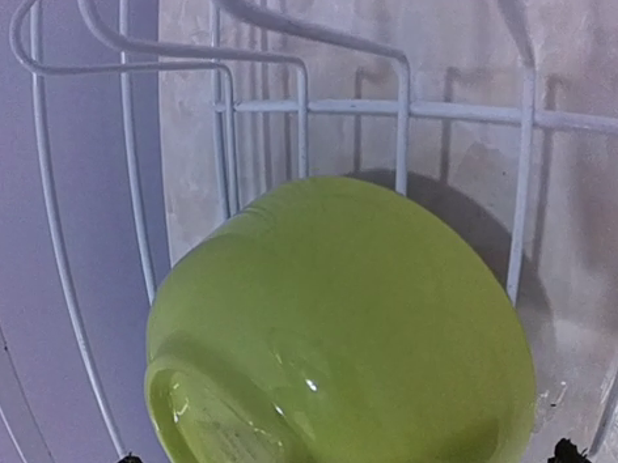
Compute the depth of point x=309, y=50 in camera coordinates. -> 14.9 cm
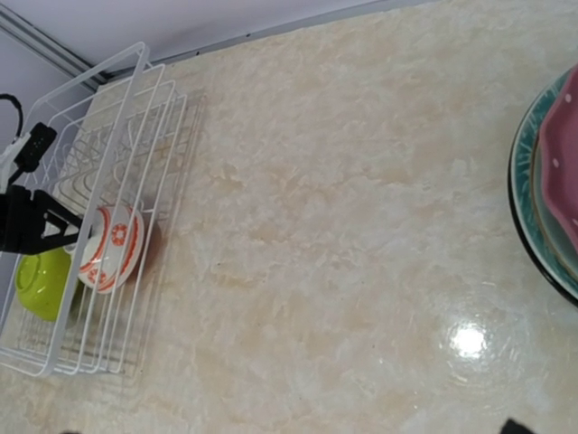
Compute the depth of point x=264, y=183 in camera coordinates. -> 48.5 cm
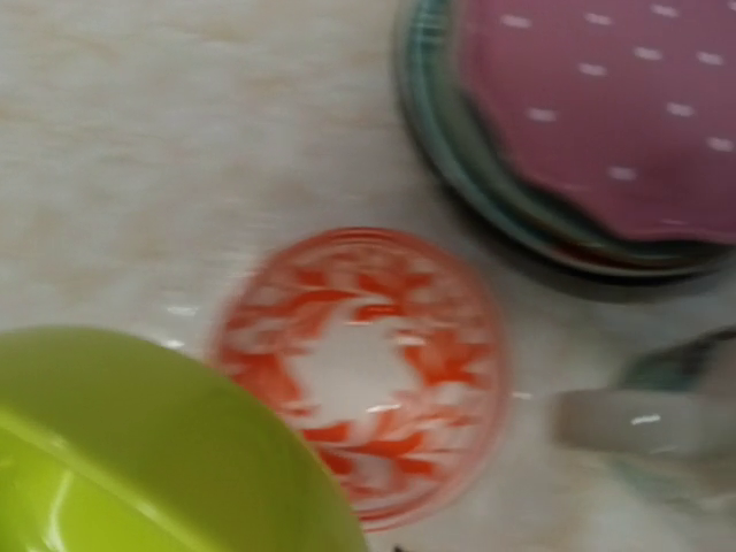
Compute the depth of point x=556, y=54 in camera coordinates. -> 25.3 cm
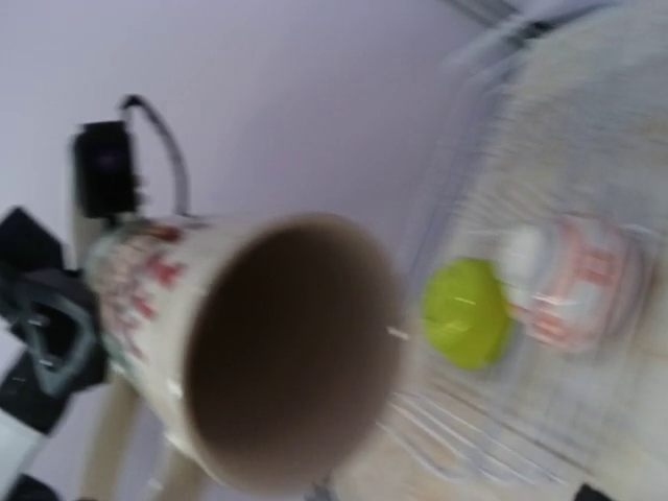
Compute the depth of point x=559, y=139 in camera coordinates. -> 55.2 cm
